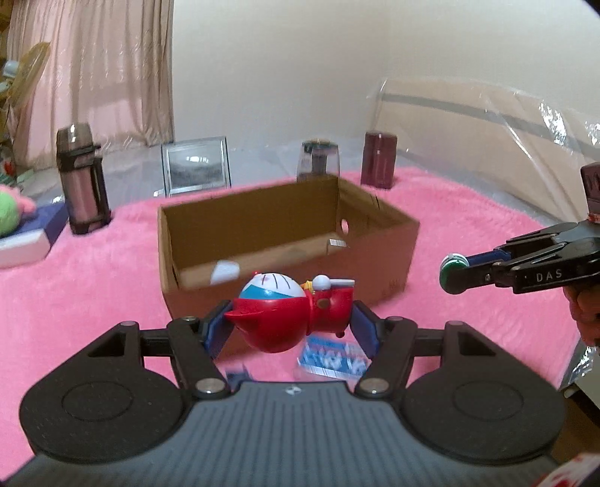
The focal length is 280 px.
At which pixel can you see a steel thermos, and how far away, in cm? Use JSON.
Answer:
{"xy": [80, 184], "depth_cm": 54.6}

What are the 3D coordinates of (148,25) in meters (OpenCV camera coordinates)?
(-1.030, -1.514, 1.361)

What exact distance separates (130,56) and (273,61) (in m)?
1.134

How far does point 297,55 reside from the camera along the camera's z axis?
1302mm

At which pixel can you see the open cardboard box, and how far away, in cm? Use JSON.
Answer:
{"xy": [285, 240], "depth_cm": 53.7}

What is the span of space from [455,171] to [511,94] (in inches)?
19.88

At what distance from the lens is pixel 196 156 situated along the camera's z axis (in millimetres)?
833

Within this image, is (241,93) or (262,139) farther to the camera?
(262,139)

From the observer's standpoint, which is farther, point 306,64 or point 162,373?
point 306,64

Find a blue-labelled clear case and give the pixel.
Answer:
(332,360)

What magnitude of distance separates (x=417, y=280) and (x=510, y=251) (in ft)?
0.820

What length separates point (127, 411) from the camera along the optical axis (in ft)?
0.143

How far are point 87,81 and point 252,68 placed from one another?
129.6 cm

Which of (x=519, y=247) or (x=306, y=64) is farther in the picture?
(x=306, y=64)

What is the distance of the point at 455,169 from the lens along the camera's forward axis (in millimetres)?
1205

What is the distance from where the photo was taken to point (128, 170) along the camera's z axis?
43.43 inches

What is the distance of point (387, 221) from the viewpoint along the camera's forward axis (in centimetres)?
41.9

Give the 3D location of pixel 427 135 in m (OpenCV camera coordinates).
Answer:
(0.736, -0.557, 1.332)

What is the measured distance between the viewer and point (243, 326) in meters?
0.129

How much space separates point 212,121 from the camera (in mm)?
1290
